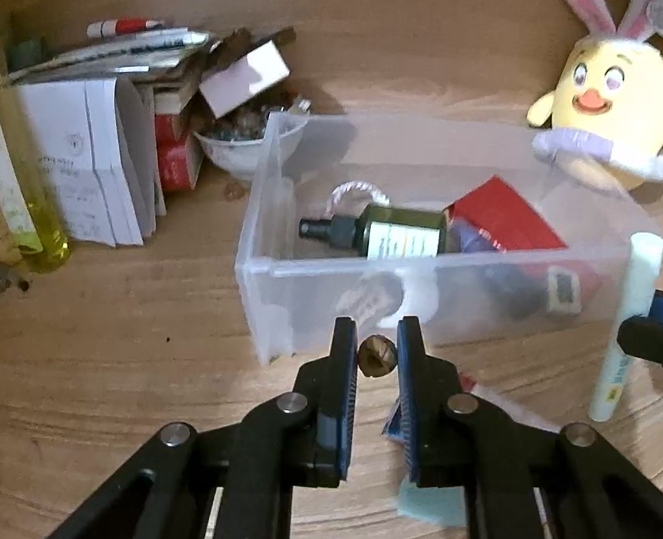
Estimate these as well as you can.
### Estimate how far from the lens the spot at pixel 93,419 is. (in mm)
approximately 175 mm

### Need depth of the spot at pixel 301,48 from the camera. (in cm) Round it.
approximately 33 cm

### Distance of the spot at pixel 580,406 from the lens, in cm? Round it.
approximately 18 cm

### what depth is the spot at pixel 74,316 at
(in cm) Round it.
approximately 22 cm

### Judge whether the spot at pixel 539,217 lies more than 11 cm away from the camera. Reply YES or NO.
YES

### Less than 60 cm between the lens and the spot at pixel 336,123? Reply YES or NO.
YES

